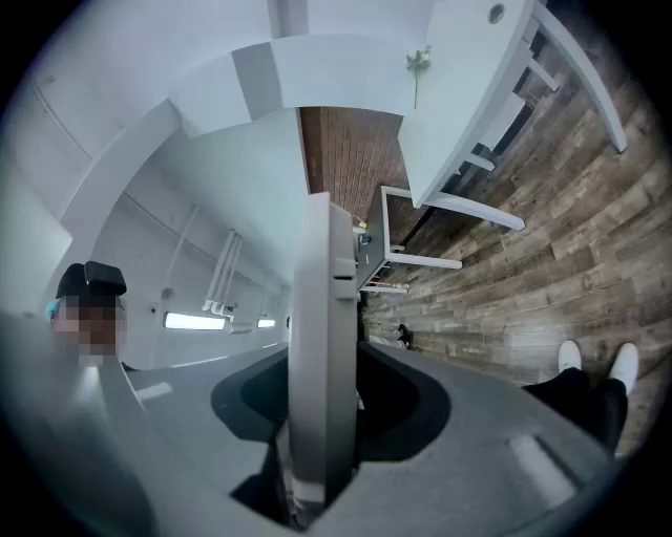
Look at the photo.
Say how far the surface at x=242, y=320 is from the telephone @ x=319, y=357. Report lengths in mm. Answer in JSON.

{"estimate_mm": 3059}

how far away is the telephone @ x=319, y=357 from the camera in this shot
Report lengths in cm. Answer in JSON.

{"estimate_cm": 6.6}

